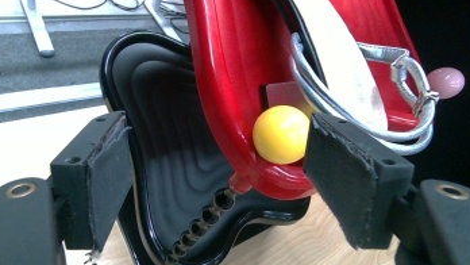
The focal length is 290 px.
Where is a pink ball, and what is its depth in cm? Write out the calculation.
Pixel: (446, 81)
Endpoints: (441, 68), (454, 95)
Size in the image = √((454 − 441)² + (95 − 68)²) = 30 px
Actual size ≈ 2.9 cm
Depth = focal length × actual size ÷ size in the image = 290 × 2.9 ÷ 30 = 28.0 cm
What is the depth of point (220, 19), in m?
0.184
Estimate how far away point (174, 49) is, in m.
0.390
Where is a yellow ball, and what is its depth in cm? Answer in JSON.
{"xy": [280, 134], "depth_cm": 14.7}
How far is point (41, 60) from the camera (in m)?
1.392
